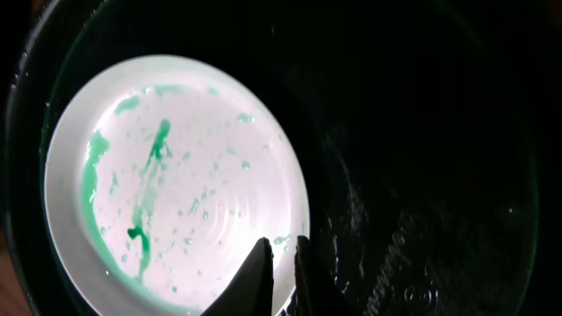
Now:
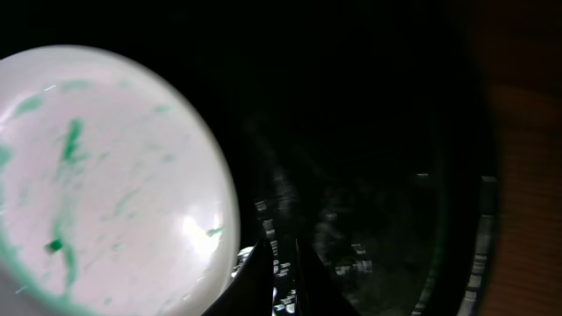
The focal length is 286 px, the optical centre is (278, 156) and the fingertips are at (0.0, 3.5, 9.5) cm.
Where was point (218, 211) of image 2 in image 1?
[288, 221]
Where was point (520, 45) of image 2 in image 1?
out of view
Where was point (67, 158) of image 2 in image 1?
[154, 154]
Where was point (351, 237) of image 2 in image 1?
[424, 265]
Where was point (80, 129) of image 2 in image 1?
[168, 129]
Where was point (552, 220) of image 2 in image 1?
out of view
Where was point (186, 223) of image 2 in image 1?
[256, 228]
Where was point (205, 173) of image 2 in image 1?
[280, 182]
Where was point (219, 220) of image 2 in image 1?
[287, 230]
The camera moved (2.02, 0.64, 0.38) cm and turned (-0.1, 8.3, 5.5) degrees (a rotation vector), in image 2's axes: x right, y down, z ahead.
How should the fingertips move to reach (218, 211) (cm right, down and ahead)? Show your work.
In image 1: (288, 221)
Lens distortion: small
Corrected for the turn = (288, 221) rotated by (0.1, -8.3, -5.5) degrees = (253, 221)
Parallax in x = 253 - 218 = 35 px
Pixels from centre = 253 - 278 = -25 px
Depth = (focal length * move right - pixels from centre * move ahead) / parallax = (286 * 2.02 - (-25) * 0.38) / 35 = (577.72 - (-9.5)) / 35 = 587.22 / 35 = 16.8 cm
Right of the camera = (x - centre x) * depth / focal length = (218 - 278) * 16.8 / 286 = -3.5 cm
Down from the camera = (y - centre y) * depth / focal length = (211 - 156) * 16.8 / 286 = 3.2 cm
From the fingertips = (right, down, depth) - fingertips = (-3.5, 3.2, 16.8) - (0.0, 3.5, 9.5) = (-3.5, -0.3, 7.3) cm
Between the fingers? no
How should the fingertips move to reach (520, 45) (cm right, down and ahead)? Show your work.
In image 1: out of view, so can't triangulate
Depth ~ 14.1 cm
Right of the camera ~ 12.1 cm
Down from the camera ~ -5.6 cm
From the fingertips = (right, down, depth) - fingertips = (12.1, -5.6, 14.1) - (0.0, 3.5, 9.5) = (12.1, -9.1, 4.6) cm
Between the fingers? no
